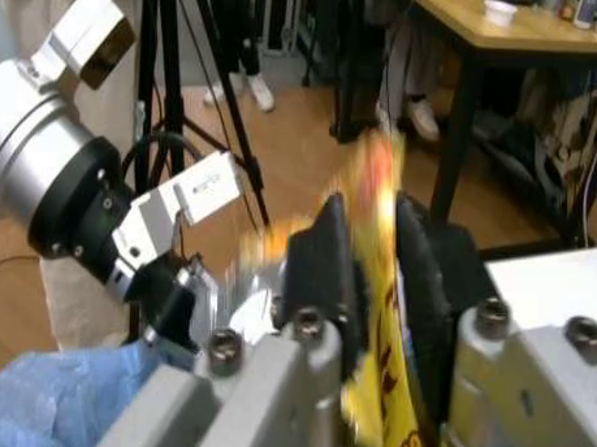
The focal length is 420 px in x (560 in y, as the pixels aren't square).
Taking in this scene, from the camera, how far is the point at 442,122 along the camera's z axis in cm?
229.0

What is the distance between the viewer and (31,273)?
4.592ft

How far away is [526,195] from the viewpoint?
1881mm

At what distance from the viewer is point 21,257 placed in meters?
1.441

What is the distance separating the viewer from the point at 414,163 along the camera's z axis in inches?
85.53

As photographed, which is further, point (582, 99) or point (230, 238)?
point (582, 99)

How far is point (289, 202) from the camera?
6.083 feet

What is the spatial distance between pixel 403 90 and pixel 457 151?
81.8 centimetres

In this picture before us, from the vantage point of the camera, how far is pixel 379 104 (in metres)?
2.149

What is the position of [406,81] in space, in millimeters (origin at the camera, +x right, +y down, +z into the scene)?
(530, -521, 2013)

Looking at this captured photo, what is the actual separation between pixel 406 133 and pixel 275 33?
1022 mm

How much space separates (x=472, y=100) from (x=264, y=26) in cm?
177.7

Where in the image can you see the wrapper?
(383,422)

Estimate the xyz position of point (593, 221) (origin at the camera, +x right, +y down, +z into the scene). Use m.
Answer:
(1.473, -0.007, 1.986)

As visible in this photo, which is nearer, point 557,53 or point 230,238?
point 557,53

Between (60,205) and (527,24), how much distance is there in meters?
1.422

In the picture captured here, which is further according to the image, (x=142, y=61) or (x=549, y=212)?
(x=549, y=212)

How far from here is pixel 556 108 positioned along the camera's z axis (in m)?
1.962
